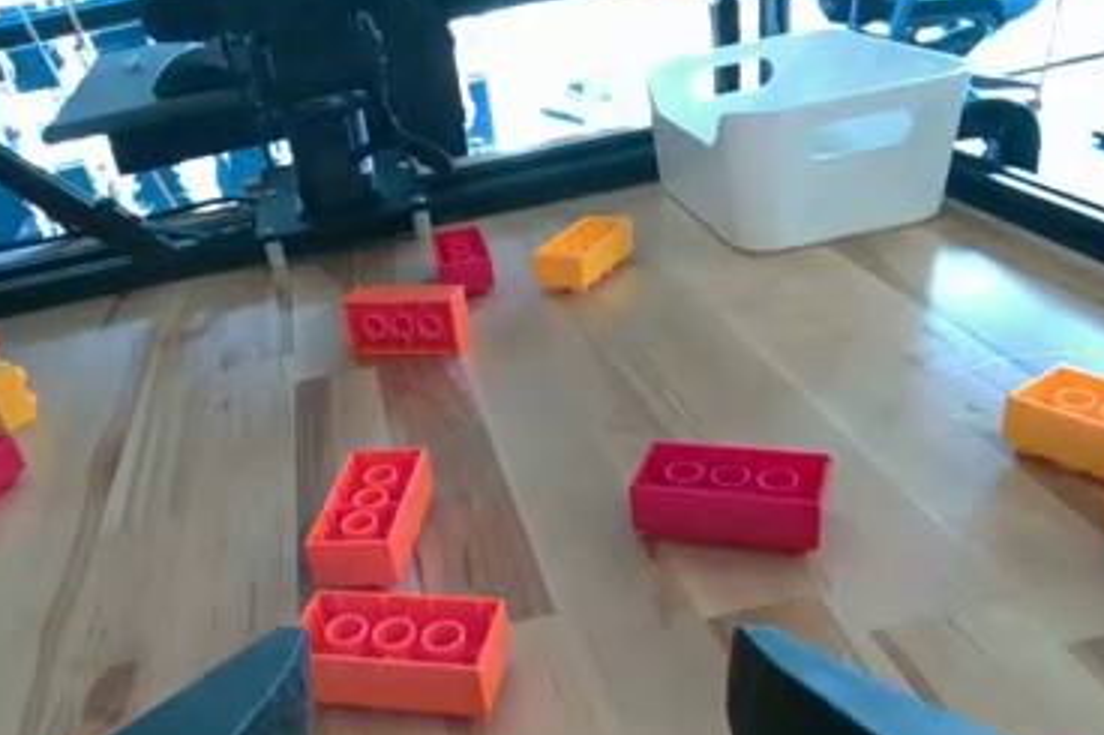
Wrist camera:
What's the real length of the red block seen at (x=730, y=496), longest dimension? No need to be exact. roughly 63 mm
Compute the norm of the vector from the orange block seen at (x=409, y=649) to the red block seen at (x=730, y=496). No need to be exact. roughly 122 mm
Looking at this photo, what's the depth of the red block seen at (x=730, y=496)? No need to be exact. roughly 330 mm
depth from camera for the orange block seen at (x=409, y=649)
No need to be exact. roughly 297 mm
